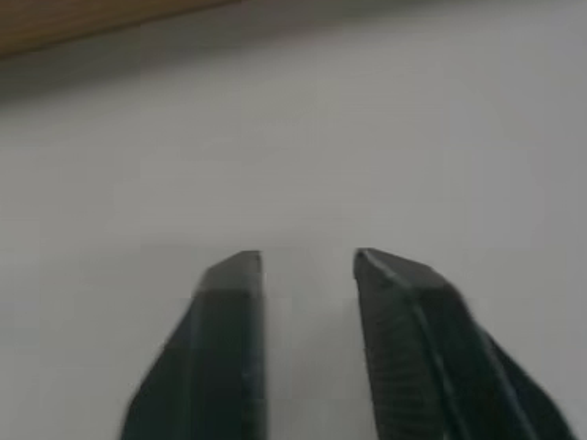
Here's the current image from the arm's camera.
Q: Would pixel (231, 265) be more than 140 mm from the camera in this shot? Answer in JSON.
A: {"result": false}
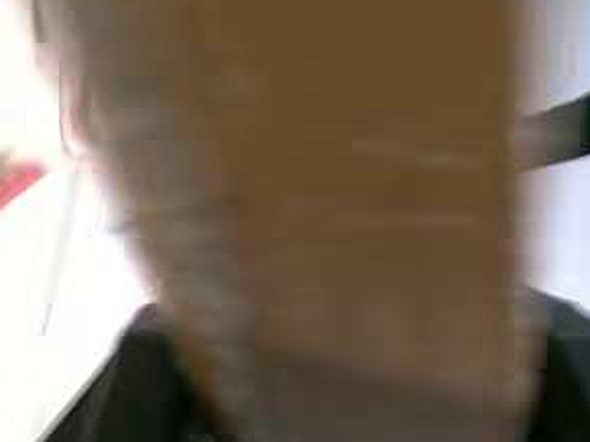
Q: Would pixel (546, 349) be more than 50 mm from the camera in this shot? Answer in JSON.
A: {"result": true}
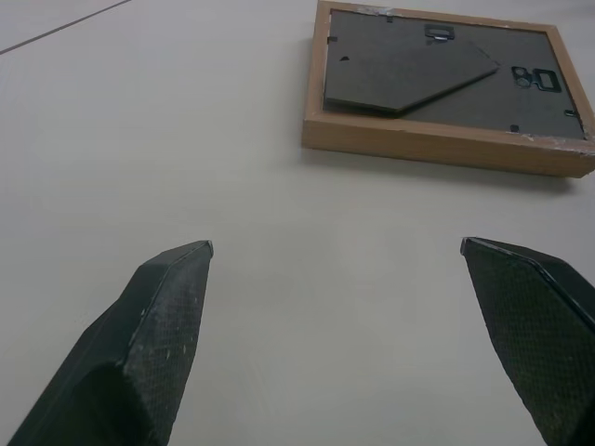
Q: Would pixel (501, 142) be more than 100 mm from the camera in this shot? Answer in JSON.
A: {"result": true}
